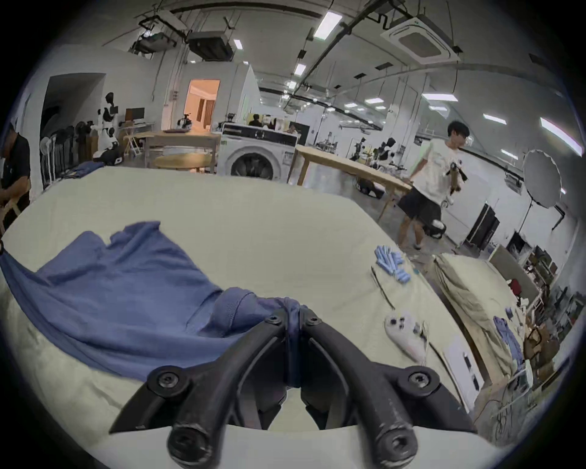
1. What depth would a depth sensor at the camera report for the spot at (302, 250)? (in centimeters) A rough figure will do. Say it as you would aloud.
forty-seven centimetres
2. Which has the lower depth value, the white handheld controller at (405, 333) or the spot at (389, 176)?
the white handheld controller at (405, 333)
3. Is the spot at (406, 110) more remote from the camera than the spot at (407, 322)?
yes
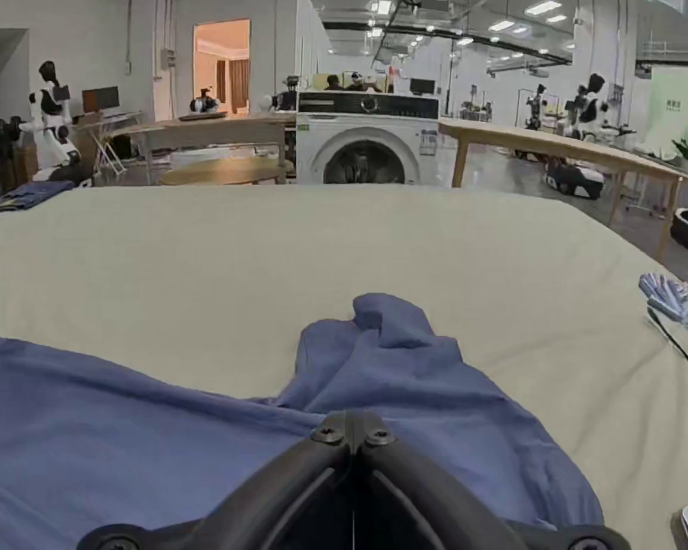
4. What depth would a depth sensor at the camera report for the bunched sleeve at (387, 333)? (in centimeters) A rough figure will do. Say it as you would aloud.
thirty-three centimetres
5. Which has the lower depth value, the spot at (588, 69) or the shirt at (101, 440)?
the shirt at (101, 440)
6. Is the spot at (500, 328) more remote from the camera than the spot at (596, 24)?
no
